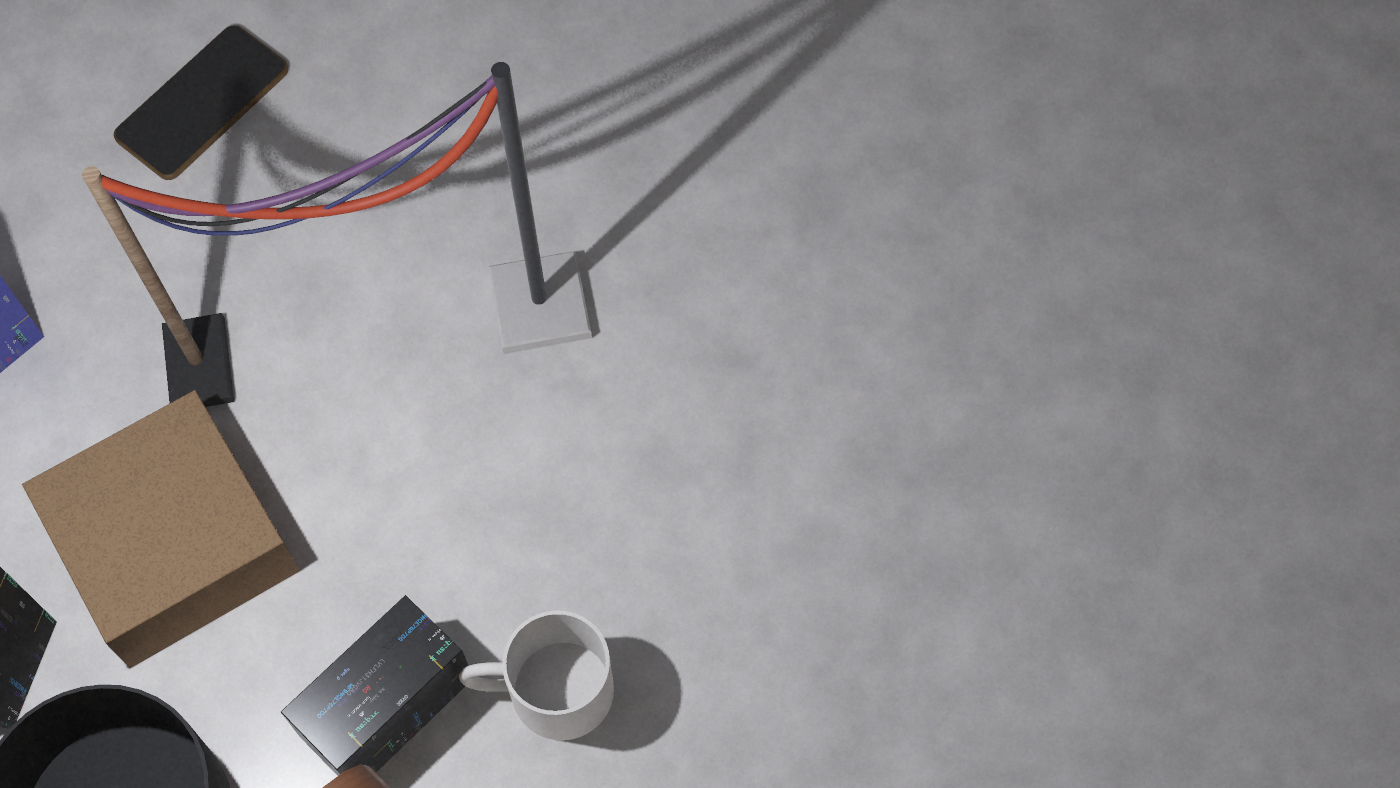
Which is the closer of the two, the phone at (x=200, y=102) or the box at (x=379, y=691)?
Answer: The box
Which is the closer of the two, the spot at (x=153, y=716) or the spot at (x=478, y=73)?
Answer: The spot at (x=153, y=716)
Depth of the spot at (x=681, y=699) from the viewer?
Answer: Approx. 1.55 m
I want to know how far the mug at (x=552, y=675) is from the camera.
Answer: Approx. 1.55 m
